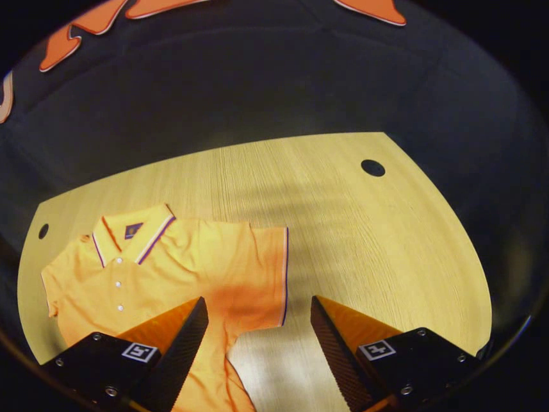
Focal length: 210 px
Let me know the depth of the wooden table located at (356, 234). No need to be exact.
266 millimeters

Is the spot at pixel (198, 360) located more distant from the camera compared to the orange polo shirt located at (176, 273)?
No

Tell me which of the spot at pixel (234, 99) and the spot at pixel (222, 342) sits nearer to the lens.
The spot at pixel (222, 342)

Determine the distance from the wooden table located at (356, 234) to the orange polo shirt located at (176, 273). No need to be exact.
253 millimeters

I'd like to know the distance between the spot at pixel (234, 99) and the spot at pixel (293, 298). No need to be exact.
366 millimeters

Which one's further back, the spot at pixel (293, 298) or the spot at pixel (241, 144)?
The spot at pixel (241, 144)

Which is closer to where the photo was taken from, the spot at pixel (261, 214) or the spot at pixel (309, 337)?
The spot at pixel (309, 337)

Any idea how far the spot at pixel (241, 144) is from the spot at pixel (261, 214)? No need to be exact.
215 millimeters

